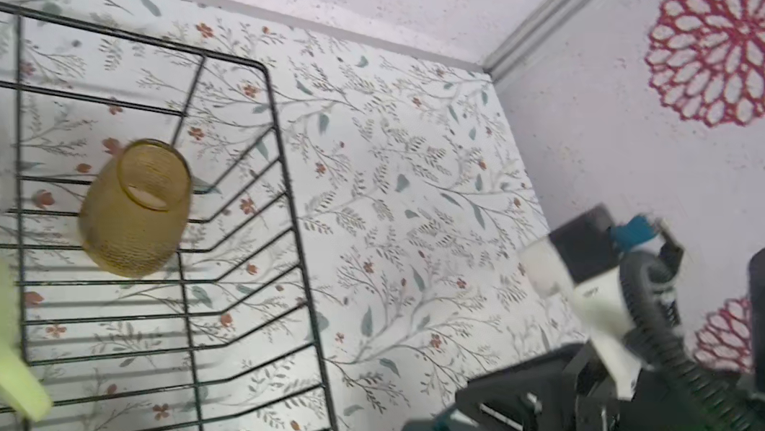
Does hugging the right side of the frame give less or more clearance from the amber tumbler than hugging the left side?

More

To push the dish rack seen at (188, 351) off the nearer of the photo's left and right edges, which side of it do I poke, right or left?

Right

Panning which way, right or left, would be sensible if you want the dish rack seen at (188, 351) centred in the shot?

Left

